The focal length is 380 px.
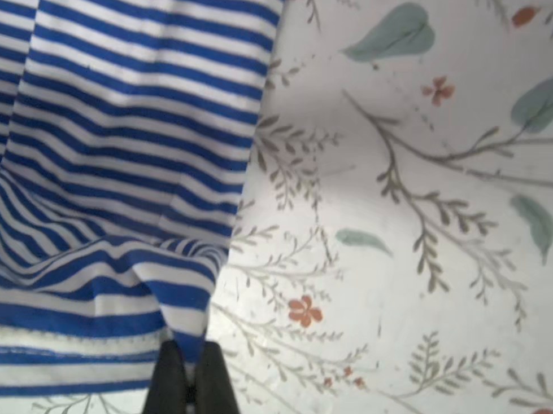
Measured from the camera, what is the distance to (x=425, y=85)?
16.2 cm

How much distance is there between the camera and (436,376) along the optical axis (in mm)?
192

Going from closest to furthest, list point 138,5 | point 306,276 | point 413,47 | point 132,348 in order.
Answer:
point 132,348
point 138,5
point 413,47
point 306,276

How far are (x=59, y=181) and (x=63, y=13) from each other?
6.8 centimetres

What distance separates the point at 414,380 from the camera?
7.55 inches

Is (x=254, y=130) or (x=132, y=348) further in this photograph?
(x=254, y=130)

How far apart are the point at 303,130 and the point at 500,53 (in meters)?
0.077

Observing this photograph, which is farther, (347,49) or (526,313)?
(526,313)

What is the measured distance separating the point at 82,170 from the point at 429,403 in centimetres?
17.7

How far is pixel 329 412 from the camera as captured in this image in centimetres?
19.4

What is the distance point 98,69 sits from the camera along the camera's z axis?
142 mm

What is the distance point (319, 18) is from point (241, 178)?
0.069 meters

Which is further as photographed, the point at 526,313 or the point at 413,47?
the point at 526,313

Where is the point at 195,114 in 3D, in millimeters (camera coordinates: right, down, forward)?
(-34, -36, 151)

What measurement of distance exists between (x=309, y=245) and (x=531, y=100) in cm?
9.9

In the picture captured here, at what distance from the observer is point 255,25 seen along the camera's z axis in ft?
0.473

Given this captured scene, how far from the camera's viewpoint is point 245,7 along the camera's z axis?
0.142 metres

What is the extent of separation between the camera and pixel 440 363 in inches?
7.49

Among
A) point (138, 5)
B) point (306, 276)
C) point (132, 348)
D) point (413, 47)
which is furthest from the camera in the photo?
point (306, 276)

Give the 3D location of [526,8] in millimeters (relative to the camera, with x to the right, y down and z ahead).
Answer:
(91, -71, 157)

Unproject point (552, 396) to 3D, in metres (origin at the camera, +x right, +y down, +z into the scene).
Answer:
(0.107, 0.069, 0.195)

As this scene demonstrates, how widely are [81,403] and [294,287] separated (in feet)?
0.401

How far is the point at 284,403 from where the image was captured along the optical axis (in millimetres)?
193
